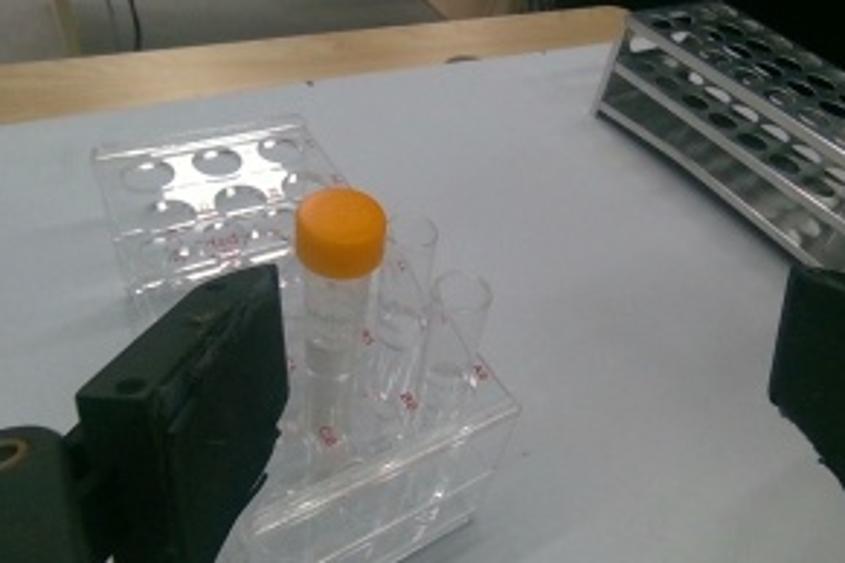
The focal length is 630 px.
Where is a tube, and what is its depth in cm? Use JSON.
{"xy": [338, 233], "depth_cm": 14.0}
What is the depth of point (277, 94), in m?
0.394
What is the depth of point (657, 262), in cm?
34.8
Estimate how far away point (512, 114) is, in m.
0.430
